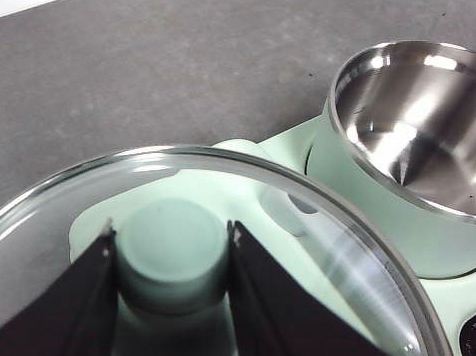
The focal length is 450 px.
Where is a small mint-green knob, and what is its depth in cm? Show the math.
Position in the image: (172, 241)
Opposite edges: (171, 199), (171, 314)
Size in the image = 314 - 199 = 115 px
Physical size ≈ 2.9 cm
Distance from the camera = focal length · physical size / size in the image = 450 · 2.9 / 115 = 11.3 cm
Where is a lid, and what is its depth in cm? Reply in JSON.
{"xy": [313, 233], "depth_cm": 17.3}
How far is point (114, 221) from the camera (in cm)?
17.4
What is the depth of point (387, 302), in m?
0.15
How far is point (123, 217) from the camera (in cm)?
17.9
